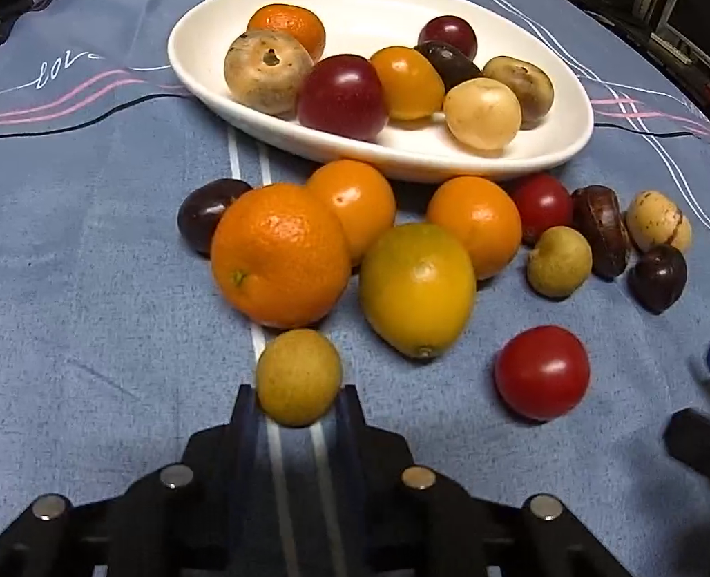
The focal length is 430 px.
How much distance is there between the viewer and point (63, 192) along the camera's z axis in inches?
6.24

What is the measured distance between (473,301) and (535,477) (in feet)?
0.206

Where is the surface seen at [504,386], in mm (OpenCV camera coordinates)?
(48, 30, 126)

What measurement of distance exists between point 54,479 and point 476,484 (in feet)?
0.430

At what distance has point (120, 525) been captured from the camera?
58 mm

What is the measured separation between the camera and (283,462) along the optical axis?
0.381 ft

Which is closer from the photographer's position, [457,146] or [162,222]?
[162,222]

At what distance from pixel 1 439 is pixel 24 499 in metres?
0.024

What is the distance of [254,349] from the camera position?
5.31 inches

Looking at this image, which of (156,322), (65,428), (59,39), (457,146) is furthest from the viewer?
(59,39)

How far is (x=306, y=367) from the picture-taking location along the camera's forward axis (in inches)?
4.44

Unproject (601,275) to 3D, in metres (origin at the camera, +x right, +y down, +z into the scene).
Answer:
(0.116, -0.006, 0.174)

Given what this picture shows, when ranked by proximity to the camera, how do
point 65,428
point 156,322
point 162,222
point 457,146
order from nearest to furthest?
point 65,428, point 156,322, point 162,222, point 457,146

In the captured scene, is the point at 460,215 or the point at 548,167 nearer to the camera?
the point at 460,215

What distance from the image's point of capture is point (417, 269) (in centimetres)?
12.2

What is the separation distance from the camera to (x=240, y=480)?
0.083 meters

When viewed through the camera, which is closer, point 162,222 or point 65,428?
point 65,428

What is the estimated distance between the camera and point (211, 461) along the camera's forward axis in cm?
8.3

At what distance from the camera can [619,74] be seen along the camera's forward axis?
0.323m

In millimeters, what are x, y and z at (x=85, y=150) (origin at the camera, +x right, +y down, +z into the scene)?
(-134, -71, 176)

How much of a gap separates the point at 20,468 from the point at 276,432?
87mm

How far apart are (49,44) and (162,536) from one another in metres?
0.384

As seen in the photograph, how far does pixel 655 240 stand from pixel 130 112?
0.279m
